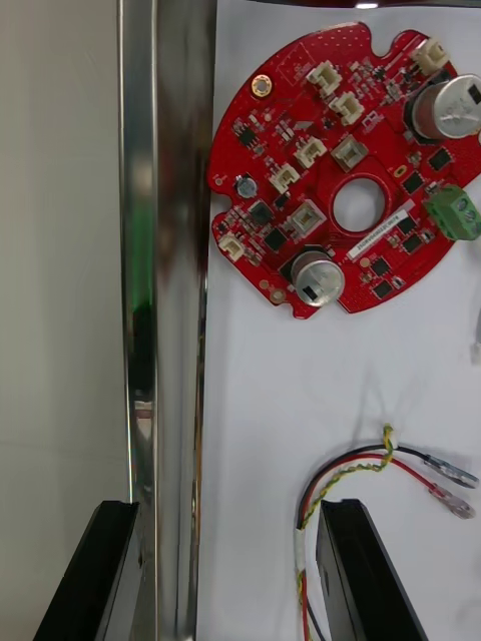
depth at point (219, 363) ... 16 cm
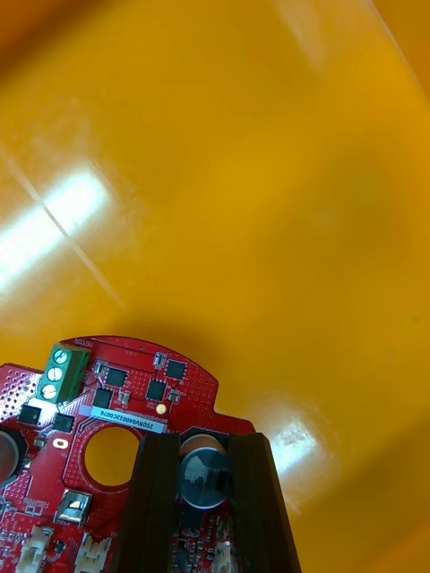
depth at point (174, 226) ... 14 cm
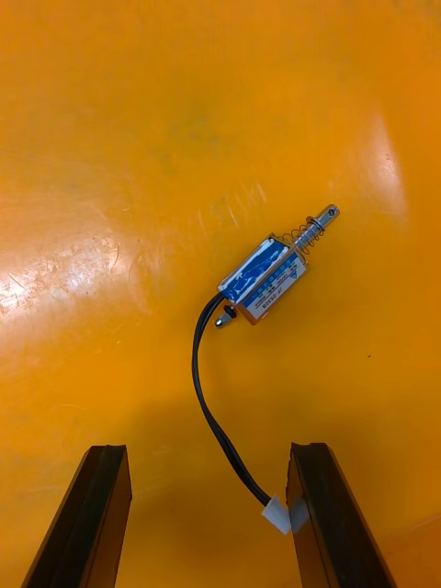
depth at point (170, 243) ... 14 cm
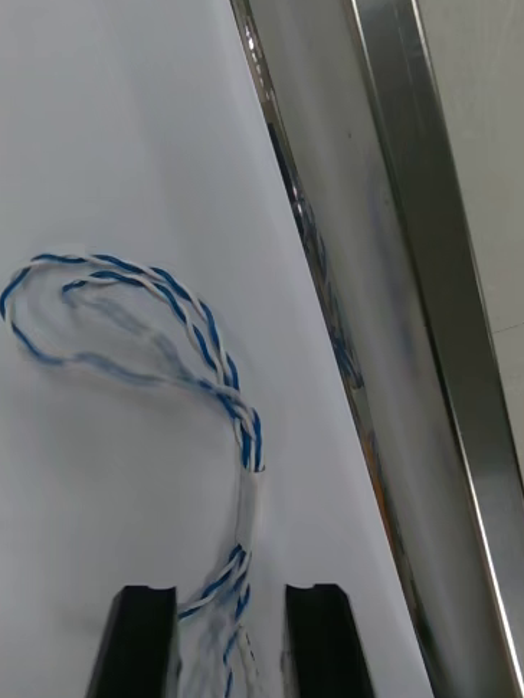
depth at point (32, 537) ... 13 cm
